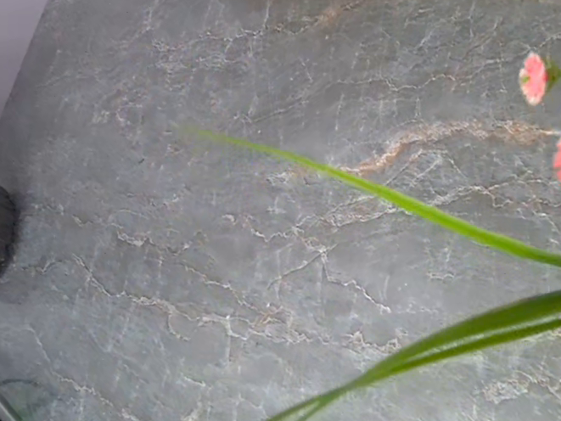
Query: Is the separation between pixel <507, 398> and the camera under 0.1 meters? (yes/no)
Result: No.
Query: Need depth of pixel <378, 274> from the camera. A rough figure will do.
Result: It's 30 centimeters away.
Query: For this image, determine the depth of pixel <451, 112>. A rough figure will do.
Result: Estimated at 30 centimeters.
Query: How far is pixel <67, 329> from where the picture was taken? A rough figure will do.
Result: Depth: 49 centimeters.
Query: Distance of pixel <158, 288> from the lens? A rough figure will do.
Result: It's 43 centimeters away.
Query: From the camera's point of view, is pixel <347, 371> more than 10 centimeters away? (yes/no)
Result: Yes.
